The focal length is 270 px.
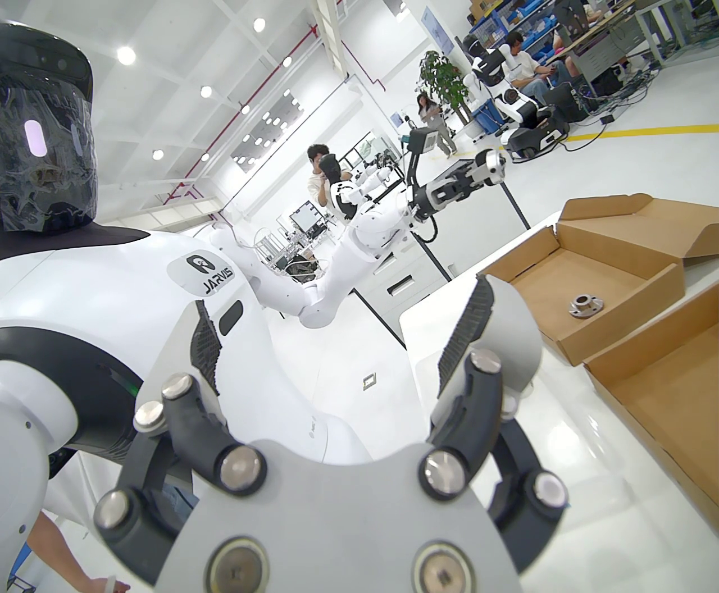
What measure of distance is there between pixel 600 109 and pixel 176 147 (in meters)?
6.48

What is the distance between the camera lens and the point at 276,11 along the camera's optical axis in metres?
3.93

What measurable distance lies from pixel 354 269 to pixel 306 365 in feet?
8.19

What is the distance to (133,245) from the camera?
31.2 cm

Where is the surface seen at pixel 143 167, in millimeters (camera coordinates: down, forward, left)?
(-2151, 4680, 3615)

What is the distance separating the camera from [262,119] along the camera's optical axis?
18.303 feet

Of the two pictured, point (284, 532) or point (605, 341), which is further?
point (605, 341)

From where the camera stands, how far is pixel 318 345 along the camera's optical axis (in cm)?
312.2

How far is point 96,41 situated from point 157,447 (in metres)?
4.50

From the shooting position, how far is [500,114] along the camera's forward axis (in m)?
3.79

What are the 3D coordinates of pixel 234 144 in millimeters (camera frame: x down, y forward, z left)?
(-3076, 5730, 2429)

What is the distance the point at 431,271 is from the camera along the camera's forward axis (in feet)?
3.95

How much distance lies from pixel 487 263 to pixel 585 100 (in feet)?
12.34

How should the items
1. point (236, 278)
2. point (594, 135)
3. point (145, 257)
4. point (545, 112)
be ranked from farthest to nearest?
1. point (545, 112)
2. point (594, 135)
3. point (236, 278)
4. point (145, 257)

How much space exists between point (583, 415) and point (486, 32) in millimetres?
5378

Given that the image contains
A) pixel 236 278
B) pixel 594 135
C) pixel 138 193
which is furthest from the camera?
pixel 138 193

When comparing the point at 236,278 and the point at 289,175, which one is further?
the point at 289,175

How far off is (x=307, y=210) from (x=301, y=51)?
341.8 cm

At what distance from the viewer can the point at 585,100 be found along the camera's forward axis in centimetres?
287.5

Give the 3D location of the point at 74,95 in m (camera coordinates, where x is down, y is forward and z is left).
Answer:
(-0.224, 0.285, 0.314)

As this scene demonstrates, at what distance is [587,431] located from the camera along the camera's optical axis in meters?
0.35

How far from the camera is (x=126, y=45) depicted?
2.85m

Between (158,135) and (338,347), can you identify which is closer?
(338,347)
